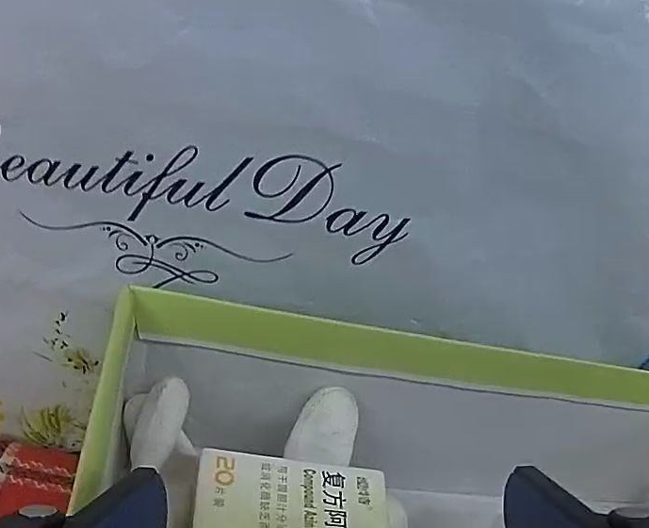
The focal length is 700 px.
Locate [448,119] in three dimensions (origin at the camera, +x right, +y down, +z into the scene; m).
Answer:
(0.040, -0.047, 0.222)

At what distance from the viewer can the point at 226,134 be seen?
0.729 feet

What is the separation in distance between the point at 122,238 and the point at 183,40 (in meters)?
0.075

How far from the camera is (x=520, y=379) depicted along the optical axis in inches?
10.30

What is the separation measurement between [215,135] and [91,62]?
0.047 m

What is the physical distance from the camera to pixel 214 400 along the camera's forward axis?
257mm

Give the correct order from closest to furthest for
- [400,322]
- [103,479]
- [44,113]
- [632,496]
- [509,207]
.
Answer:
1. [103,479]
2. [44,113]
3. [509,207]
4. [400,322]
5. [632,496]

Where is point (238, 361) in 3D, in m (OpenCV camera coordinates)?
(-0.031, 0.035, 0.250)

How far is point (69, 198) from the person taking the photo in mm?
232

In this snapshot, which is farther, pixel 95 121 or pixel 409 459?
pixel 409 459

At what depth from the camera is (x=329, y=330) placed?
24.7cm

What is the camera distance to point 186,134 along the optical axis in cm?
22.2

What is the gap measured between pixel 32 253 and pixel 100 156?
49 millimetres

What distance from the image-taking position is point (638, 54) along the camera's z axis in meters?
0.211

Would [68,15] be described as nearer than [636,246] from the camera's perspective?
Yes

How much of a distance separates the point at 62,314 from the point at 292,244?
0.094 meters

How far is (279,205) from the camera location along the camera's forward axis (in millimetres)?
236

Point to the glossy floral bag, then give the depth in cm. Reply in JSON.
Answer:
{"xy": [249, 66], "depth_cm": 21.1}
